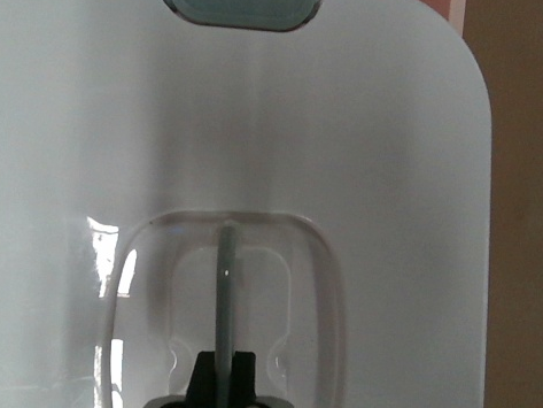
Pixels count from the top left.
Q: Pixel column 401, row 367 to pixel column 517, row 251, how far? (Unit: cm) Return JSON.
A: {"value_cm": 36.5}
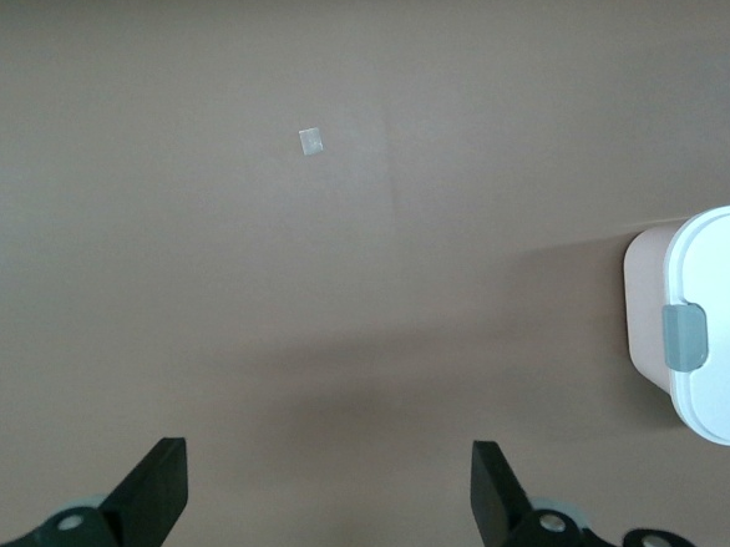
Q: Pixel column 538, row 515 to pixel column 410, row 256, how far? (Unit: cm) Return JSON.
A: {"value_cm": 49.3}
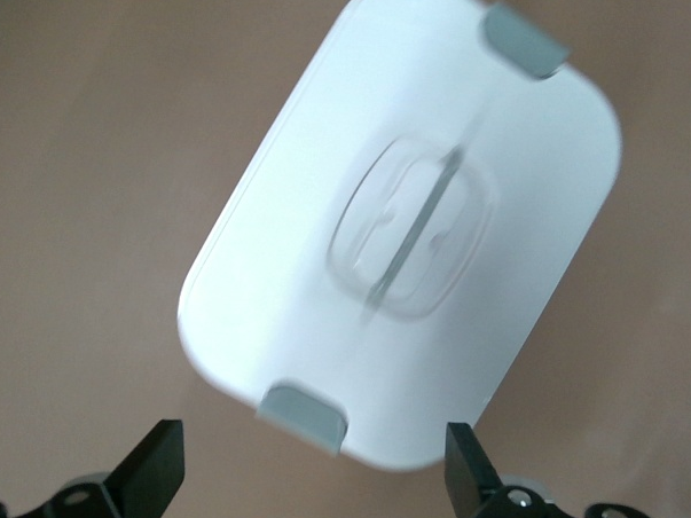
Q: Pixel column 568, row 288 to pixel column 209, row 88, how far? (Unit: cm) Return JSON.
A: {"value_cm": 42.6}
